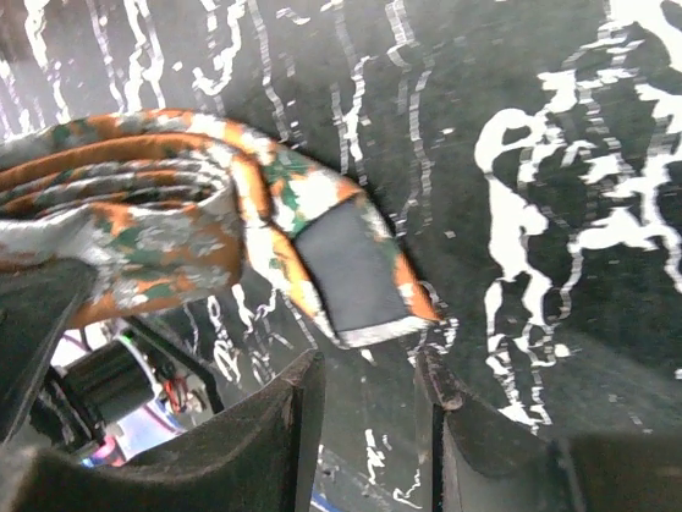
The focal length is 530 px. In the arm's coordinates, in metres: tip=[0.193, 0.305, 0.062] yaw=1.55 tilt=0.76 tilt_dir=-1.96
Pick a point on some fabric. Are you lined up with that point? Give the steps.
Fabric: pixel (161, 194)
Where the gripper would land if it went straight down: (467, 286)
Gap right in the image ~ -0.129 m
Gap up in the image ~ 0.007 m
Image right, in the arm's axes = (cos(yaw), sin(yaw)) = (cos(1.55), sin(1.55)) = (0.021, 1.000)
Image up, in the arm's axes = (-sin(yaw), cos(yaw)) = (-1.000, 0.021)
Move = gap right * image right + gap up * image up = -0.129 * (0.021, 1.000) + 0.007 * (-1.000, 0.021) = (-0.010, -0.129) m
Goal = tip + move = (0.193, 0.305) + (-0.010, -0.129) = (0.183, 0.176) m
Distance to move = sqrt((-0.010)**2 + (-0.129)**2) = 0.129 m
Lined up (within 0.02 m)? 0.129 >= 0.02, so no
